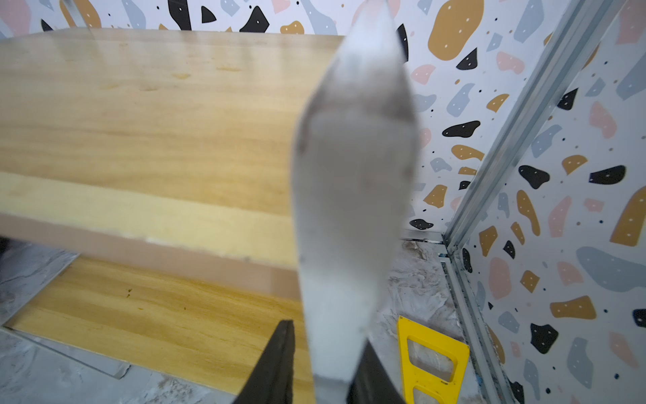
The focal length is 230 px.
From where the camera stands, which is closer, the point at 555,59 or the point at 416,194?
the point at 555,59

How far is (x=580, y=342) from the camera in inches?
9.74

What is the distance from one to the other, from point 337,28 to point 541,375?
1.609 feet

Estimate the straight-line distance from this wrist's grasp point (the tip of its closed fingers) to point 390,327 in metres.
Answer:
0.299

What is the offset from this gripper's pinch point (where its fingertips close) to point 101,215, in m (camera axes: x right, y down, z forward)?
(-0.063, -0.047, -0.030)

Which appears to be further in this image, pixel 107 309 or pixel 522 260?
pixel 522 260

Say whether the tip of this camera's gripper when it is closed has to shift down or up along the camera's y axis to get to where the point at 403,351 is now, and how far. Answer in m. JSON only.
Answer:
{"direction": "down", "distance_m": 0.141}

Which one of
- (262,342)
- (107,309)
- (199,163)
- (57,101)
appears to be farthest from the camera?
(107,309)

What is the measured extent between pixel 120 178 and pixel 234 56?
0.428ft

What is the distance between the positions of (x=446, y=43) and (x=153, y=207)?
14.26 inches

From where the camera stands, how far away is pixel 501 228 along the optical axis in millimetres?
372

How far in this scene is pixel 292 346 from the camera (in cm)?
8.4

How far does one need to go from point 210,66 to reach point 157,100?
0.171ft

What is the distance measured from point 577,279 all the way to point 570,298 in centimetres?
2.3

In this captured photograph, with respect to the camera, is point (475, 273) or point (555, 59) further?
point (475, 273)

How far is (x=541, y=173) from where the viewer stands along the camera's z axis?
1.012 feet

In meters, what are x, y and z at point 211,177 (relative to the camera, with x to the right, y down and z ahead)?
(-0.035, -0.007, 0.074)

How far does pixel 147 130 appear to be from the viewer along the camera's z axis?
0.092 metres

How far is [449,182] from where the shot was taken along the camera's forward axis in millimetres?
416

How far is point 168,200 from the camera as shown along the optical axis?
6.7 centimetres

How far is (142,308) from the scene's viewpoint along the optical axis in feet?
0.707

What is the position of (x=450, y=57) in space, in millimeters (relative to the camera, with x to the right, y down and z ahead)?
(174, -177, 298)

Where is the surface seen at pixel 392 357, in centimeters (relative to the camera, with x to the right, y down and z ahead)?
(10.3, 20.3, 31.5)

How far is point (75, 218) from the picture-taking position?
0.212 ft

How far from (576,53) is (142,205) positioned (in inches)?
16.79

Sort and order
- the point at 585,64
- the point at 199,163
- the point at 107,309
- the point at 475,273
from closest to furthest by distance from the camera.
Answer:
the point at 199,163
the point at 107,309
the point at 585,64
the point at 475,273

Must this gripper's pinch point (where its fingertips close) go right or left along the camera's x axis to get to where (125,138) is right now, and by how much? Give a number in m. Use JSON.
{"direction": "left", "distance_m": 0.076}
